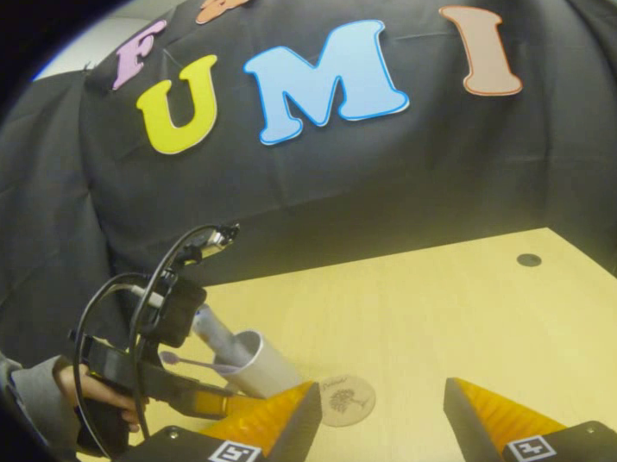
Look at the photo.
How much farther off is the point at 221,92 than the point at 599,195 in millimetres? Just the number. 284
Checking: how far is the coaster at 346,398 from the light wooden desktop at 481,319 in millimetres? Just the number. 235
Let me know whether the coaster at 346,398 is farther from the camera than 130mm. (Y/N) Y
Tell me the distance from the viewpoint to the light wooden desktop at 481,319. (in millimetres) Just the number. 325
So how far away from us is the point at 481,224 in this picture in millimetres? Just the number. 548
